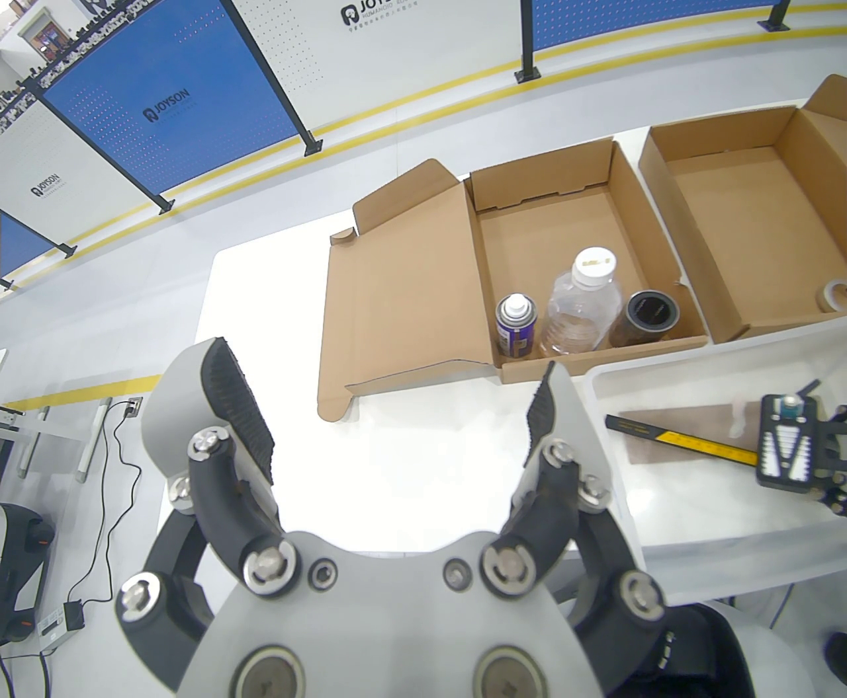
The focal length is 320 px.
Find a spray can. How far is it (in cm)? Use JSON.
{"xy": [516, 313], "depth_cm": 34.0}
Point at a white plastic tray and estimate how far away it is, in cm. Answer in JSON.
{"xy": [713, 534], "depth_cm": 29.4}
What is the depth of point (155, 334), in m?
1.919
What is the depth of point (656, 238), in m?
0.372
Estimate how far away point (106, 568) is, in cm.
136.6
